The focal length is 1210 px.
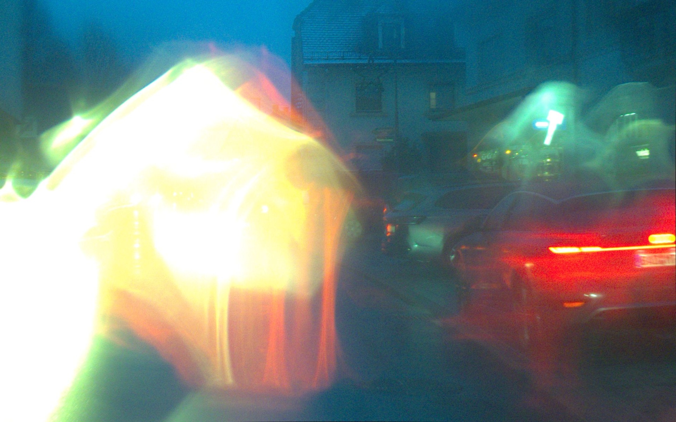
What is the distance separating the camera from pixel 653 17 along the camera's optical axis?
84.9 ft

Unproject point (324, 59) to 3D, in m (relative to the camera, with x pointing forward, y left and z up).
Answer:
(50.25, 0.46, 6.08)

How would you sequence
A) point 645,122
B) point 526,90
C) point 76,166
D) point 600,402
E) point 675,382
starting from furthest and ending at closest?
point 76,166 → point 526,90 → point 645,122 → point 675,382 → point 600,402

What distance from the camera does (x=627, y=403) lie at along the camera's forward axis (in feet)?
27.0

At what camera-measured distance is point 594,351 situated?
392 inches

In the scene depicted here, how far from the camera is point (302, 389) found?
8.97 metres

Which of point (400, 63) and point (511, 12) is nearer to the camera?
point (511, 12)

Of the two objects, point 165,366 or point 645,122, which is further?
point 645,122

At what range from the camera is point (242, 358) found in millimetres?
10089

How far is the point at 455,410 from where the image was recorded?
8.29 metres

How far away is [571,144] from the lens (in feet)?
100

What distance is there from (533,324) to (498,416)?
7.40ft

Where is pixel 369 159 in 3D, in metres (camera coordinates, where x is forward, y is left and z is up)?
(50.81, -1.43, 1.96)

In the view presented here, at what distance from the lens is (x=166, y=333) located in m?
12.0

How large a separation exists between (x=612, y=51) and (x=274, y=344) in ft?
62.2

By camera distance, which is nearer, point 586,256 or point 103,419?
point 103,419

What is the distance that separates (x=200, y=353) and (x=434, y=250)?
858 centimetres

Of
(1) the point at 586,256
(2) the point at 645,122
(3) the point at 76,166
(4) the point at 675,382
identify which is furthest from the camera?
(3) the point at 76,166

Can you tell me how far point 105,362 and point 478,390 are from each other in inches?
130

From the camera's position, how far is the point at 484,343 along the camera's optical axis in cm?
1166

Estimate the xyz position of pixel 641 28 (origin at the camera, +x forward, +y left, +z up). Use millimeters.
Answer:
(24603, -6233, 3610)

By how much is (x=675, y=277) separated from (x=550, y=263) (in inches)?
39.4

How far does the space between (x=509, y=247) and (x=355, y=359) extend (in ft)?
5.78
